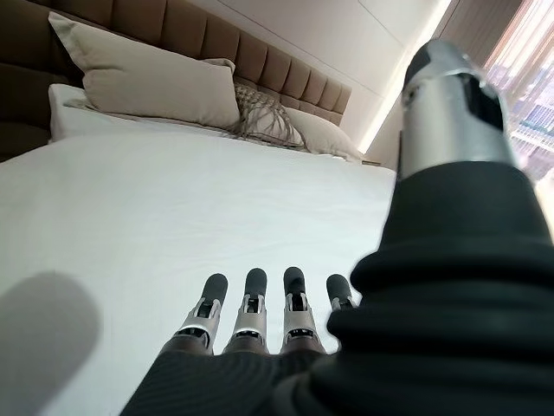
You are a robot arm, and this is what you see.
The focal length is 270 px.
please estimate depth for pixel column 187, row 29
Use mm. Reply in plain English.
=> The camera sees pixel column 187, row 29 at a depth of 1149 millimetres.
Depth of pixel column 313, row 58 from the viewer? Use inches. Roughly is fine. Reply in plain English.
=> Pixel column 313, row 58 sits 71 inches from the camera.
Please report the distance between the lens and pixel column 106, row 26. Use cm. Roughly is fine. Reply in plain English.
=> Pixel column 106, row 26 is at a depth of 96 centimetres.
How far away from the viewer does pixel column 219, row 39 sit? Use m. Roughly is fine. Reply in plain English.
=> Pixel column 219, row 39 is at a depth of 1.26 metres.
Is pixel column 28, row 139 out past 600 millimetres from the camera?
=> yes
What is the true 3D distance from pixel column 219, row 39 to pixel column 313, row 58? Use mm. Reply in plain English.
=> The 3D distance between pixel column 219, row 39 and pixel column 313, row 58 comes to 792 millimetres.
